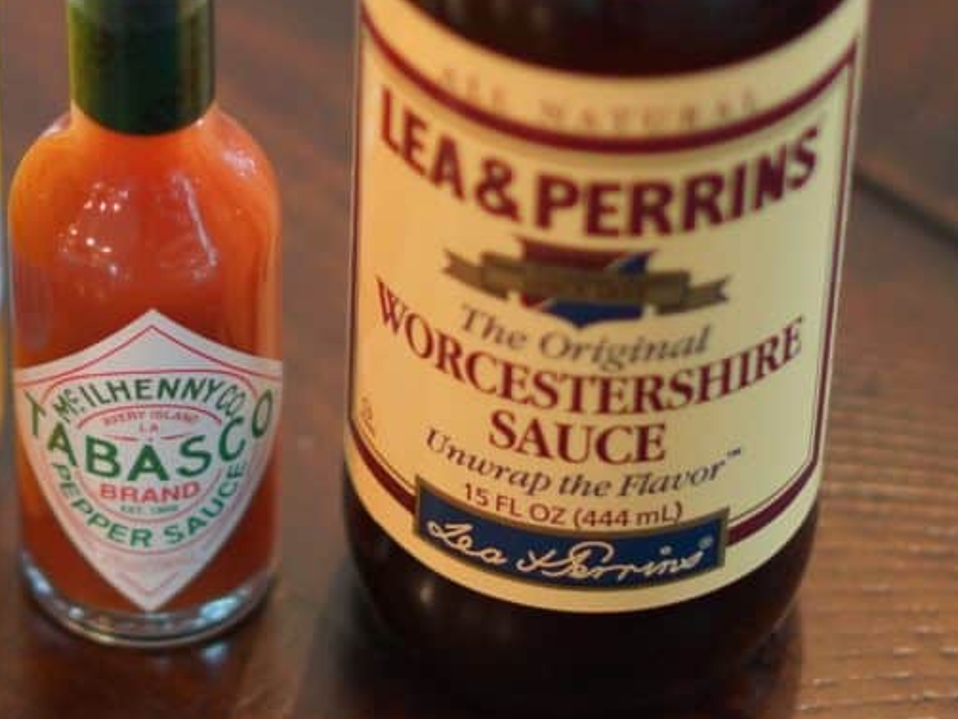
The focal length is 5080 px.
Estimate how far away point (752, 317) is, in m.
0.72
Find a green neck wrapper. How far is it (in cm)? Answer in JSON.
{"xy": [142, 52], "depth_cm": 72.5}
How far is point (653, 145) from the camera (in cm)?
69.0
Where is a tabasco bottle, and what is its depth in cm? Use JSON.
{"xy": [145, 264], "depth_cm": 75.2}
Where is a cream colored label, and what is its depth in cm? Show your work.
Position in the image: (596, 306)
Endpoints: (579, 609), (602, 77)
Span in the image = √((602 - 579)² + (609 - 77)²) = 532 px
Physical span ≈ 7.5 cm
Distance from the camera = focal length · physical span / span in the image = 5080 · 7.5 / 532 = 71.6 cm
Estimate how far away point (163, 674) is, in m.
0.78
